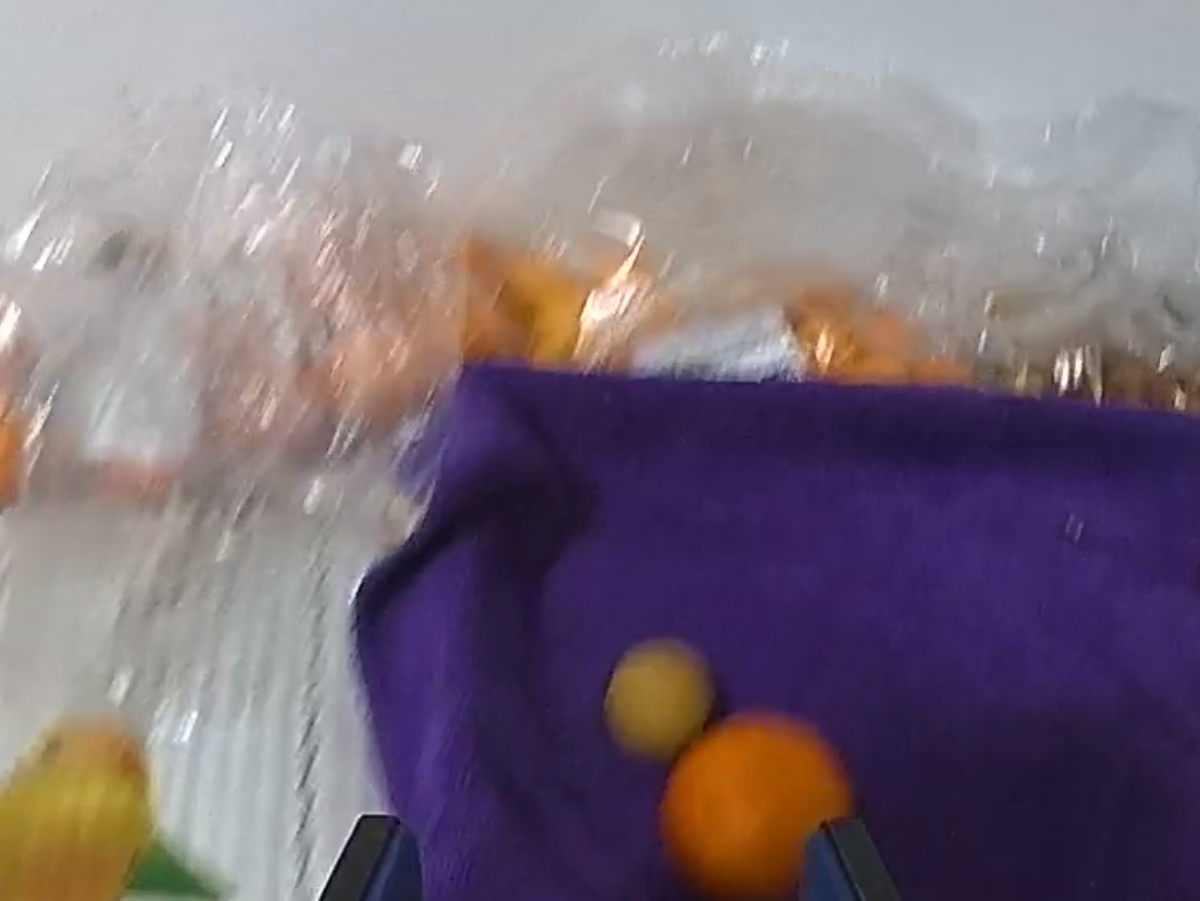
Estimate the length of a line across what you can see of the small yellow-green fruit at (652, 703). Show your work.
Real span ≈ 2.8 cm
Endpoints: (617, 739), (698, 658)
Apparent span = √((698 - 617)² + (739 - 658)²) = 115 px
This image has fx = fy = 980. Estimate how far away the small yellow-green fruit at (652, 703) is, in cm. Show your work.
Depth = focal length · real span / apparent span = 980 · 2.8 / 115 = 23.9 cm
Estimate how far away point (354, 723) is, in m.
0.251
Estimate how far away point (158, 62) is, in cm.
32.1
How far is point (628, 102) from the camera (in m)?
0.319
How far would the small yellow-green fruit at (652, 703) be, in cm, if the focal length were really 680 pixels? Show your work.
Depth = focal length · real span / apparent span = 680 · 2.8 / 115 = 16.6 cm
